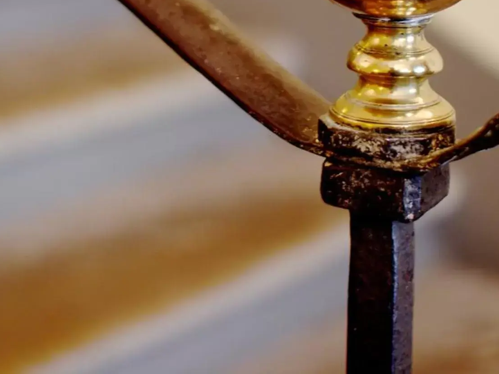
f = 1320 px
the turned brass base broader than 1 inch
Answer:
yes
